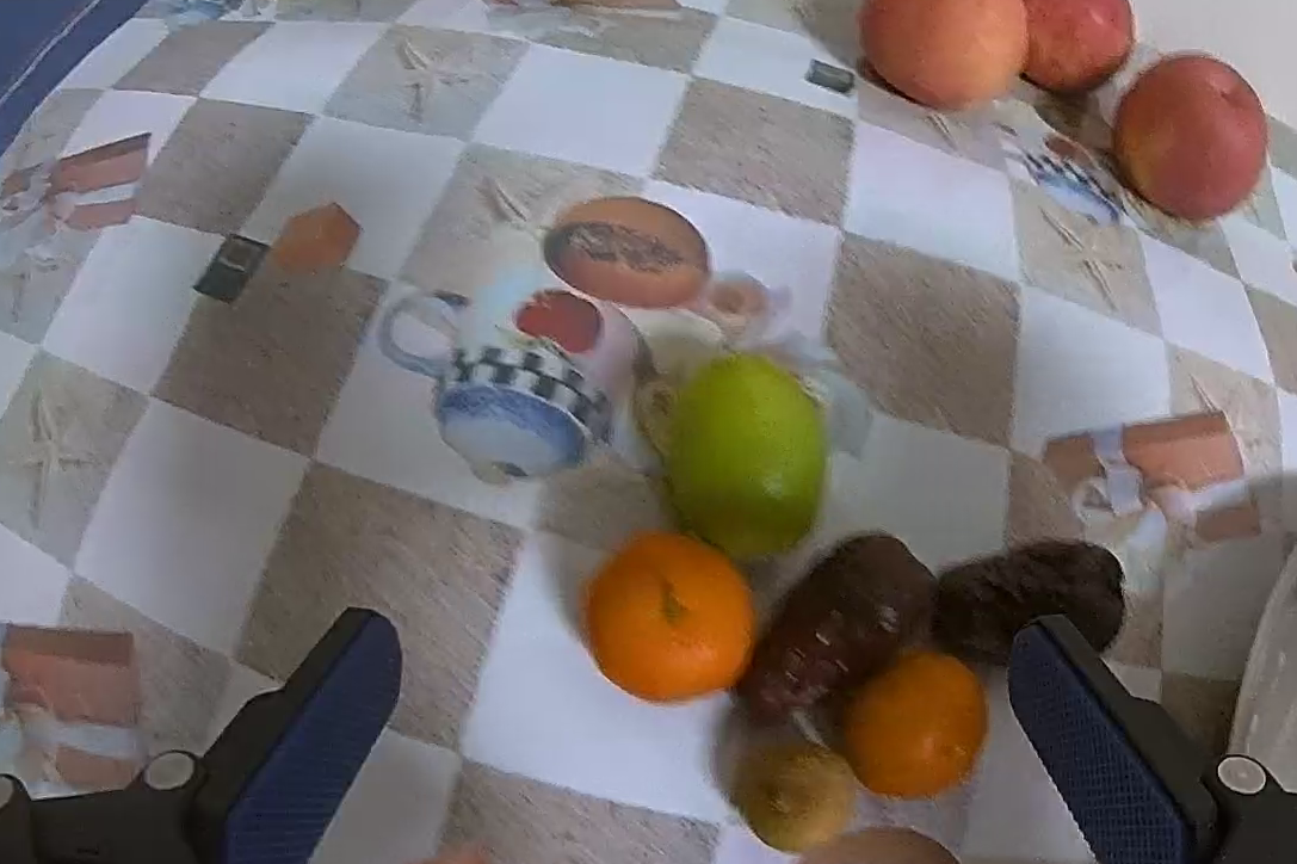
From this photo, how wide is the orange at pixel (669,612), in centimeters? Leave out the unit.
3.7
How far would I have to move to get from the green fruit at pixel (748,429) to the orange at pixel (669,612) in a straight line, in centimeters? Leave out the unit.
4.6
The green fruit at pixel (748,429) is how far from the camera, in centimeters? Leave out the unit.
16.9
